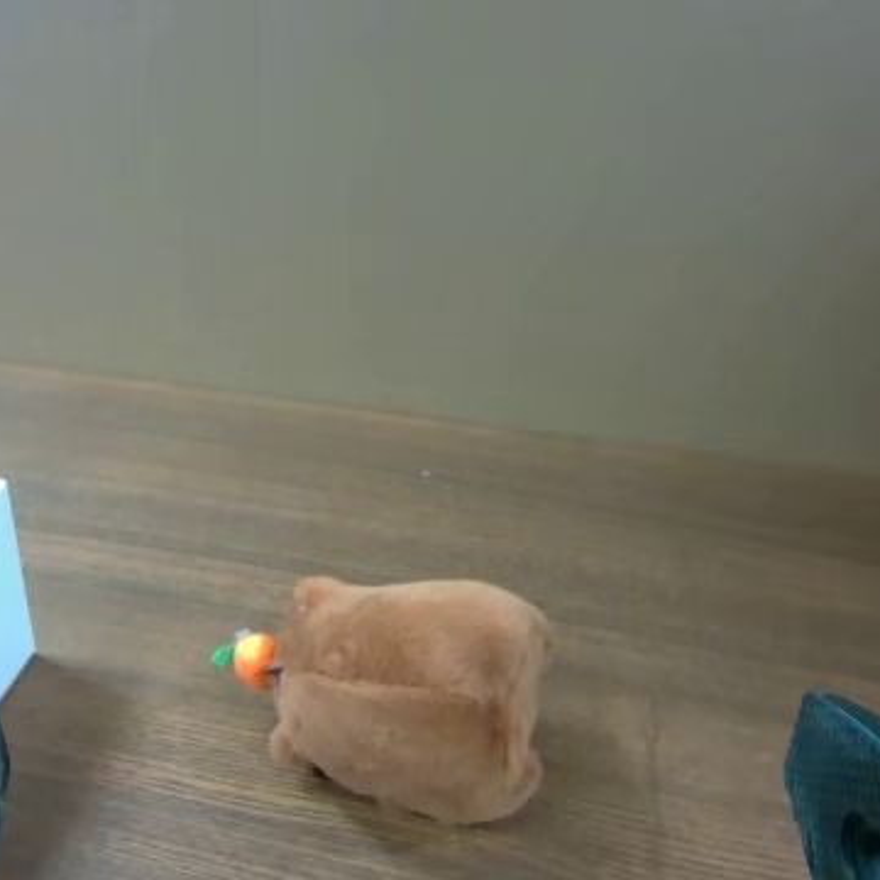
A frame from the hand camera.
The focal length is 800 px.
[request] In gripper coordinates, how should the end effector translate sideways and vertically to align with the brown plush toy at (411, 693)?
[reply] Right by 0.2 centimetres, then down by 11.0 centimetres.
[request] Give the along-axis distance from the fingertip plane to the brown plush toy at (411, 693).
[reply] Roughly 12.7 centimetres.
